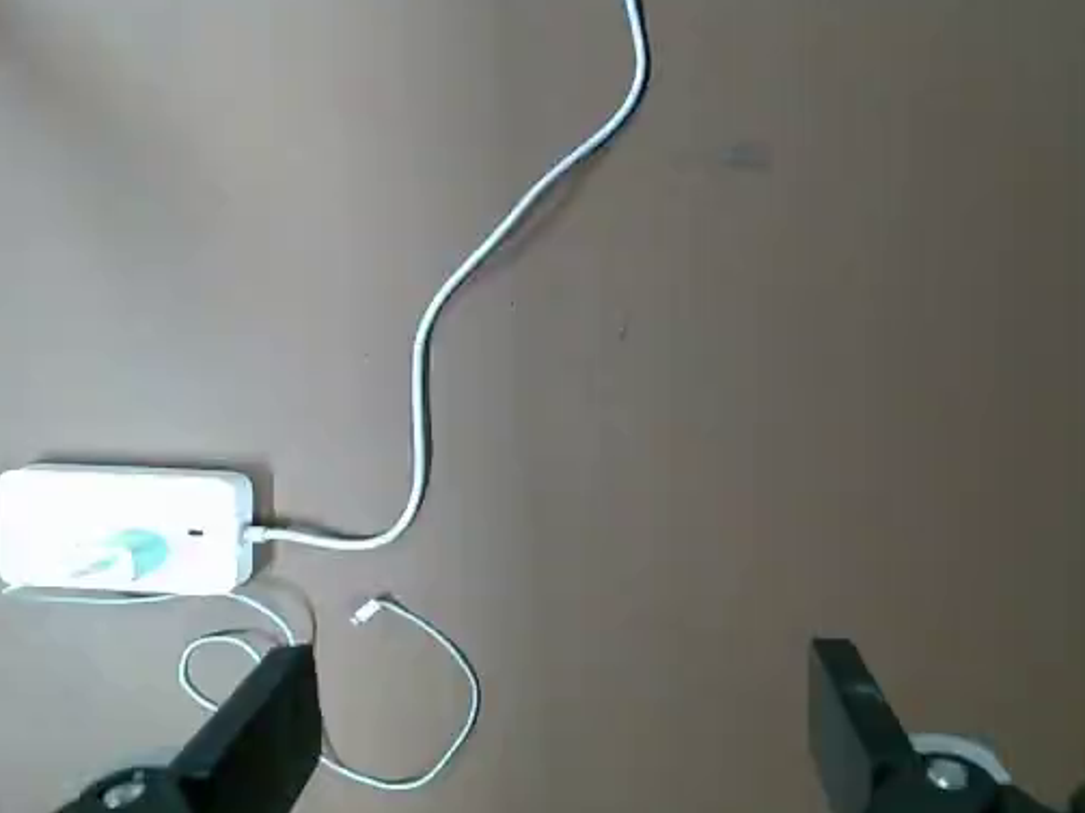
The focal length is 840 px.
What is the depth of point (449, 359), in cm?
62.6
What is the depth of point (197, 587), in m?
0.613
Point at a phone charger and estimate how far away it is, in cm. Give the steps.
Pixel: (89, 527)
Endpoints: (121, 589), (126, 466)
Apparent size = √((126 - 121)² + (589 - 466)²) = 123 px
Physical size ≈ 9.1 cm
Distance from the camera = focal length · physical size / apparent size = 840 · 9.1 / 123 = 62.1 cm
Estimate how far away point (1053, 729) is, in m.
0.630
